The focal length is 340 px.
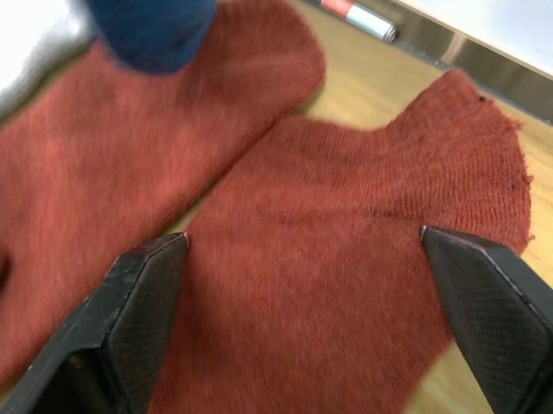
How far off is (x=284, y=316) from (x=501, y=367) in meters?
0.052

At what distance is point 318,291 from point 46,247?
0.283 ft

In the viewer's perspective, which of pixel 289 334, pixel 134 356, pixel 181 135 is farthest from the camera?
pixel 181 135

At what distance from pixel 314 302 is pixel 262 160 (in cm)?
5.4

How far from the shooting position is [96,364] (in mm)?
58

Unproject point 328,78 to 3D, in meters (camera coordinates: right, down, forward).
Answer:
(0.023, -0.054, 0.144)

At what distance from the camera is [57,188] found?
0.117m

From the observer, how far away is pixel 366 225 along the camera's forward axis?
0.348ft

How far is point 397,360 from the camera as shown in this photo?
3.52 inches

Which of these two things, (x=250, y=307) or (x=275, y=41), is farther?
(x=275, y=41)

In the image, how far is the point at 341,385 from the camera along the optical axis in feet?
0.287

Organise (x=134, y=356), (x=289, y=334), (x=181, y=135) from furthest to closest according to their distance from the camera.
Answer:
1. (x=181, y=135)
2. (x=289, y=334)
3. (x=134, y=356)

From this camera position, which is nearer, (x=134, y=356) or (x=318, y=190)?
(x=134, y=356)

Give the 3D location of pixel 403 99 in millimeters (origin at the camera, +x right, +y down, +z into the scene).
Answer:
(52, -42, 135)

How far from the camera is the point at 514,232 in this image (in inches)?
3.91

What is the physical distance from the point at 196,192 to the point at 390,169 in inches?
2.66

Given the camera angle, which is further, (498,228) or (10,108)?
(10,108)

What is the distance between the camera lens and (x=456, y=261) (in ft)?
0.274

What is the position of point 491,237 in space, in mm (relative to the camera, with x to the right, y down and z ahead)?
(63, 10, 98)

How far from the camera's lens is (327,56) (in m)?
0.148

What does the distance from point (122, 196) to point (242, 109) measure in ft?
0.180

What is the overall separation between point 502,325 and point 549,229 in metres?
0.052

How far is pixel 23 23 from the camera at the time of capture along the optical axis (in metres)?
0.157
